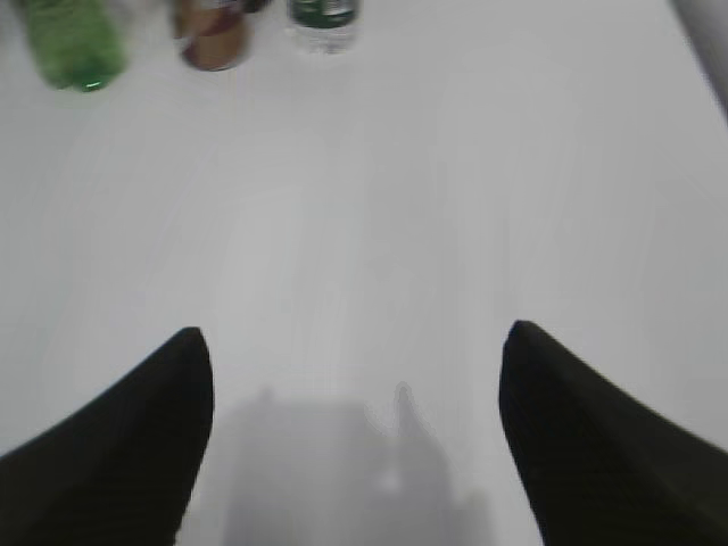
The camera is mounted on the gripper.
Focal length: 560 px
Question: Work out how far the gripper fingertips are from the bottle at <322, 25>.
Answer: It measures 12.6 in.

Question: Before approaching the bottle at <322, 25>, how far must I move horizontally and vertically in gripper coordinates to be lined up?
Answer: It's 0.8 in to the left and 2.2 in up in the gripper's frame.

